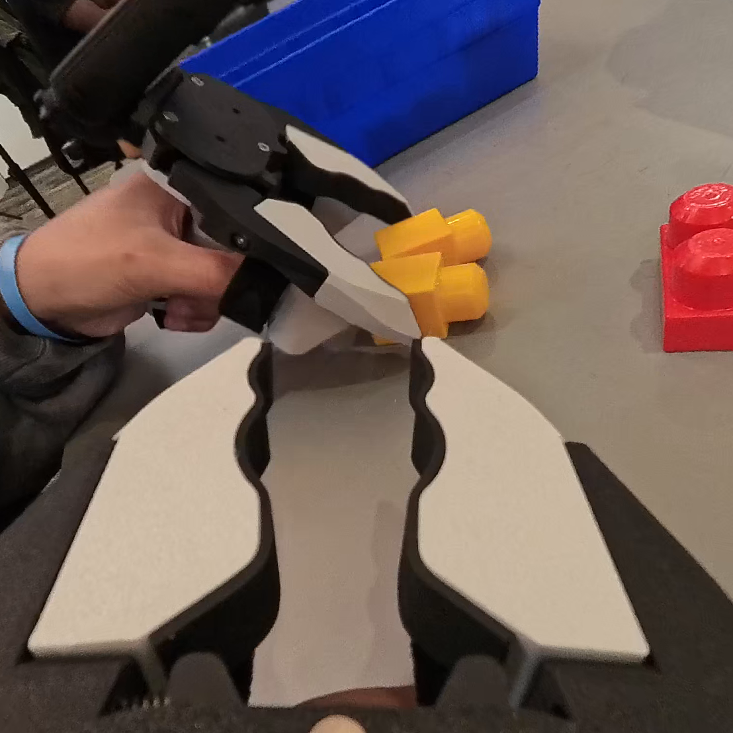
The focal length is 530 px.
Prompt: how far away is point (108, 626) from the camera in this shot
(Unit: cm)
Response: Its depth is about 6.1 cm.

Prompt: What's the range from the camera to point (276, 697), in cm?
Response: 16.9 cm from the camera.

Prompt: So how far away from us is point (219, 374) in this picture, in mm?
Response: Approximately 108 mm.

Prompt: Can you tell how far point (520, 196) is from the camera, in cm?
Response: It's about 34.1 cm away.

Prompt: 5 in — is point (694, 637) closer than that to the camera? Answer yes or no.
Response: yes

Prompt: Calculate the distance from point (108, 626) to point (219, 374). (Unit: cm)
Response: The distance is about 5.6 cm.

